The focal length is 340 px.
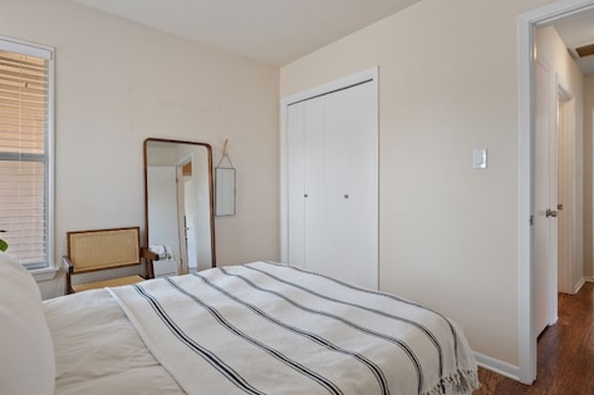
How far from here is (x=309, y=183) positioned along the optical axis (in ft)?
11.6

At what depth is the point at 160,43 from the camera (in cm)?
308

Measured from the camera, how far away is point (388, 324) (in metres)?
1.23

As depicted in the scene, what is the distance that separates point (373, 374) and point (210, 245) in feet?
8.54

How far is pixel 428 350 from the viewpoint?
1142 millimetres

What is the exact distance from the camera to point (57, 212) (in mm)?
2678

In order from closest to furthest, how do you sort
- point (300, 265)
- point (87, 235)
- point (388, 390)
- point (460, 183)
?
point (388, 390) → point (460, 183) → point (87, 235) → point (300, 265)

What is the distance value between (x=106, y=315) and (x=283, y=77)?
10.1ft

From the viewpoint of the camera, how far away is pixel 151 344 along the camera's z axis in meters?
1.17

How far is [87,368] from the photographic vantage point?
1046 millimetres

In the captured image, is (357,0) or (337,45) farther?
(337,45)

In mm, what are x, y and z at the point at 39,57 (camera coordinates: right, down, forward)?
(-1794, -996, 2594)

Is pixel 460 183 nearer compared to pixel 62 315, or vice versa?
pixel 62 315

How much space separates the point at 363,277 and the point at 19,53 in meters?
3.04

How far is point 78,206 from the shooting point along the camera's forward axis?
2756 millimetres

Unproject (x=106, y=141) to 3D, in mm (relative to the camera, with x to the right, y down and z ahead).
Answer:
(-1477, -447, 2848)

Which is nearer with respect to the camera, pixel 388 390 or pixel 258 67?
pixel 388 390

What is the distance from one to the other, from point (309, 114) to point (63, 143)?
6.77 feet

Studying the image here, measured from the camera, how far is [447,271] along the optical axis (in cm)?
231

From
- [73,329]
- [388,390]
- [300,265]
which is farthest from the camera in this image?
[300,265]

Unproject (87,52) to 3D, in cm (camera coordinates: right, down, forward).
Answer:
(-157, -111, 276)

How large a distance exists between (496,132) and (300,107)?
6.79ft

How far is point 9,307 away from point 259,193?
299cm
